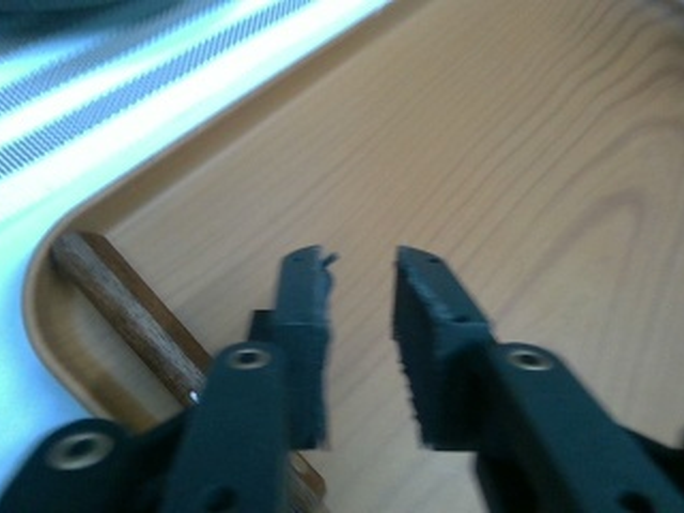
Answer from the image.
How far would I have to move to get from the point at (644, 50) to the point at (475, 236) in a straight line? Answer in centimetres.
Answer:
It comes to 18.9 centimetres.
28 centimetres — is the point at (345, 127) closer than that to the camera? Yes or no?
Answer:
yes
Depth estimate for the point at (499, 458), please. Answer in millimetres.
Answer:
68 millimetres, roughly.
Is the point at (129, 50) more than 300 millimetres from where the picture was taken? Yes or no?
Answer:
no
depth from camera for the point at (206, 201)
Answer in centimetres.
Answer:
Somewhere near 15.4 centimetres.
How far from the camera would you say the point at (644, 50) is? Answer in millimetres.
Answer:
Around 273 millimetres.
